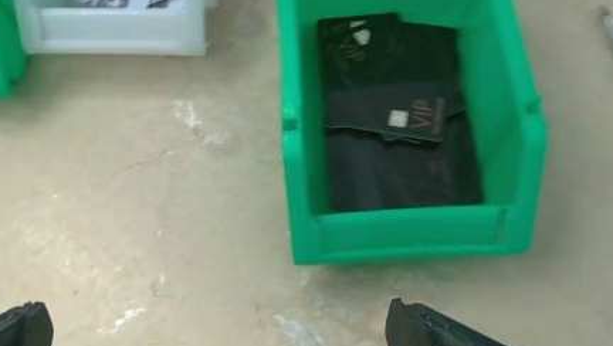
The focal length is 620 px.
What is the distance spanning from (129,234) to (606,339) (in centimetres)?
26.8

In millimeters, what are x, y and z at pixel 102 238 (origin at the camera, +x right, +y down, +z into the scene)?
(-125, 40, 364)

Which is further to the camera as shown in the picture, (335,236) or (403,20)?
(403,20)

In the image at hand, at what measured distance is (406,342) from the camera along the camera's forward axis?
0.137 meters

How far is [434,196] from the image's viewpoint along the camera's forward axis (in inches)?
14.11

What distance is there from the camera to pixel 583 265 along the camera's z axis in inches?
13.96

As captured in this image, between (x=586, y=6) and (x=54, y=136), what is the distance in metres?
0.356

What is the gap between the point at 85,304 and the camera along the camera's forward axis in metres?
0.349

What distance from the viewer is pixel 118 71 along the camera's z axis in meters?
0.410

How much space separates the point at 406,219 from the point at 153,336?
0.155 meters

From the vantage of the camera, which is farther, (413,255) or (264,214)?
(264,214)

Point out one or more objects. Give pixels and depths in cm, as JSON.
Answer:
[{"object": "white bin", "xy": [112, 33], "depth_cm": 37.9}]

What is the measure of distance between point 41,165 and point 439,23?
0.886 feet

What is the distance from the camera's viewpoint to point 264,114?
39.5cm

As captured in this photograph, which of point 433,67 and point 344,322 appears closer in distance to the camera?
point 344,322

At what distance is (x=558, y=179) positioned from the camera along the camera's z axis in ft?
1.228

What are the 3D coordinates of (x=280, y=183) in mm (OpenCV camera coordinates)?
(-17, 7, 376)

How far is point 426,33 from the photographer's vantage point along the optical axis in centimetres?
40.1
